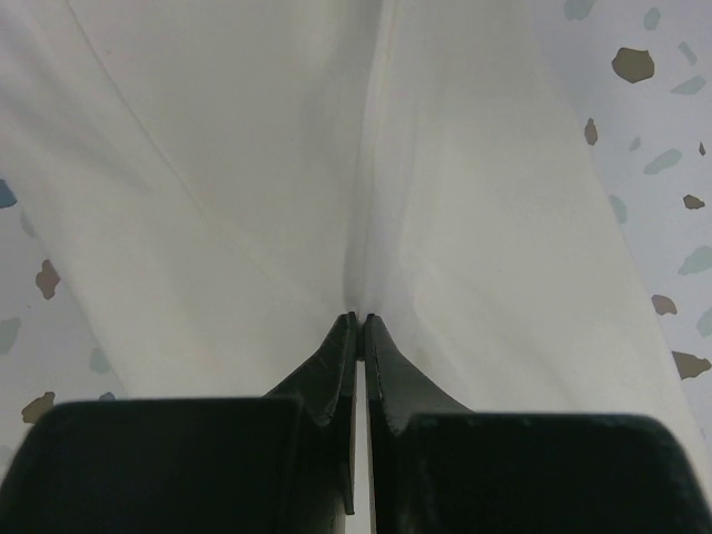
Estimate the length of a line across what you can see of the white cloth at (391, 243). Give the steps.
Real size ≈ 25.6 cm
Edges: (45, 243), (623, 243)
Apparent size = 623 − 45 = 578 px
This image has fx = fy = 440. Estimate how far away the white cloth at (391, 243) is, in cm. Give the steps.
Distance = focal length × real size ÷ apparent size = 440 × 25.6 ÷ 578 = 19.5 cm
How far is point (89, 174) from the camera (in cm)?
18.4
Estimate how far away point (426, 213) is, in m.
0.194
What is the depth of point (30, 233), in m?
0.188
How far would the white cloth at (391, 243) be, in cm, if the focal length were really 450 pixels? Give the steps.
Distance = focal length × real size ÷ apparent size = 450 × 25.6 ÷ 578 = 19.9 cm
